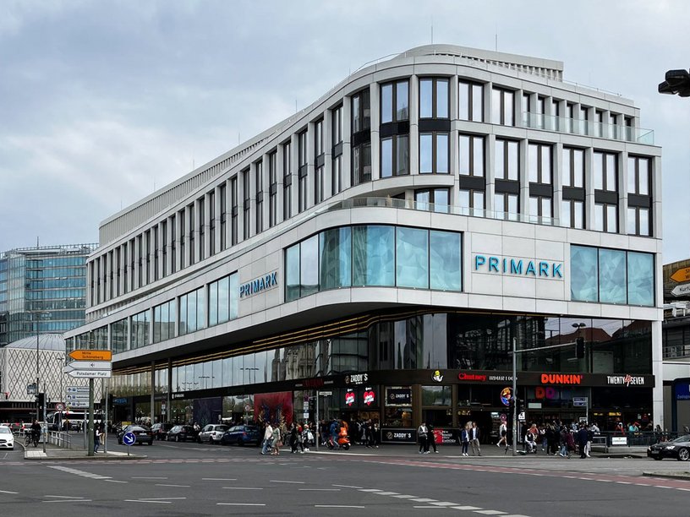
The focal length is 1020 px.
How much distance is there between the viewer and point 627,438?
2318 inches

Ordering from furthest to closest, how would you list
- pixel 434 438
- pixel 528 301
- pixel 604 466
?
1. pixel 528 301
2. pixel 434 438
3. pixel 604 466

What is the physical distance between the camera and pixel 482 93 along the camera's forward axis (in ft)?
221

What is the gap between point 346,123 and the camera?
68.0 meters

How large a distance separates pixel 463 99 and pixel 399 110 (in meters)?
4.41

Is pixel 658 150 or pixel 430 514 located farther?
pixel 658 150

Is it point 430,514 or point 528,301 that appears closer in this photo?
point 430,514

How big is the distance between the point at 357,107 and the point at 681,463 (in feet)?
107

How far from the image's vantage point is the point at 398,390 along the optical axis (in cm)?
6218

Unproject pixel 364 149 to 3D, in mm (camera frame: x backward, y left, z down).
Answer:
(-66916, -1302, -7134)

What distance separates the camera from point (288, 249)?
65876mm

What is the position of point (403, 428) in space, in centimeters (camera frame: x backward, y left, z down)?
(-6231, -359, 1040)

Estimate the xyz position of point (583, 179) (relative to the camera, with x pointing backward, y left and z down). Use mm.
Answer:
(-70733, -16496, -5463)

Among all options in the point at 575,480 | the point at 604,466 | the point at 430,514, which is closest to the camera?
the point at 430,514

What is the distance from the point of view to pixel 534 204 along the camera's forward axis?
68529 mm

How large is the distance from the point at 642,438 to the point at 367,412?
16626mm

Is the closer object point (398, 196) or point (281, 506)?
point (281, 506)

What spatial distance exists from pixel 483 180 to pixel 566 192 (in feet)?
22.6

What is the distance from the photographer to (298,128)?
75.6 metres

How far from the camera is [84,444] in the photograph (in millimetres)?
64607

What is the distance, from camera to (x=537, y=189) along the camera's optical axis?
68.8 metres

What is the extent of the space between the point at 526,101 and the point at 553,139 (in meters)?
3.41

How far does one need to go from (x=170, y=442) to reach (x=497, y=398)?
90.5 feet
